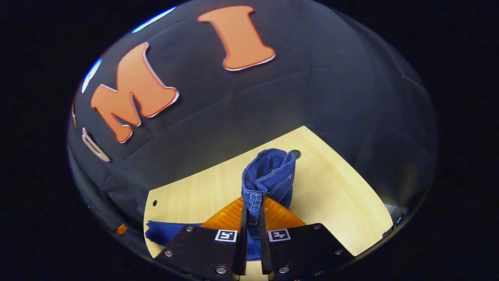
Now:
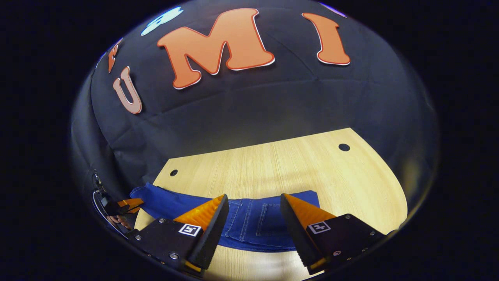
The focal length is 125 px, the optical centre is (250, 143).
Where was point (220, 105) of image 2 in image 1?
[158, 147]
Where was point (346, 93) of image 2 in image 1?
[282, 93]
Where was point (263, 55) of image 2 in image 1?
[166, 93]
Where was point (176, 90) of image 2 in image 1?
[121, 143]
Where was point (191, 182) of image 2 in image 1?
[168, 210]
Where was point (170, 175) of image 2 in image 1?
[153, 205]
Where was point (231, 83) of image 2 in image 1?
[155, 128]
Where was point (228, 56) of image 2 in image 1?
[139, 106]
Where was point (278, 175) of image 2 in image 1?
[226, 197]
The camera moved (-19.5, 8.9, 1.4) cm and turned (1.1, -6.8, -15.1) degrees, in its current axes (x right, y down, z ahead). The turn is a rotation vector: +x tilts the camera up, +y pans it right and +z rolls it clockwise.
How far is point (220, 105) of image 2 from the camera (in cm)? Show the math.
Match in image 1: (158, 147)
Lens distortion: too large to triangulate
Estimated depth ≈ 42.1 cm
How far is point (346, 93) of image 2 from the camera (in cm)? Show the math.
Match in image 1: (282, 93)
Lens distortion: too large to triangulate
Estimated depth ≈ 36.5 cm
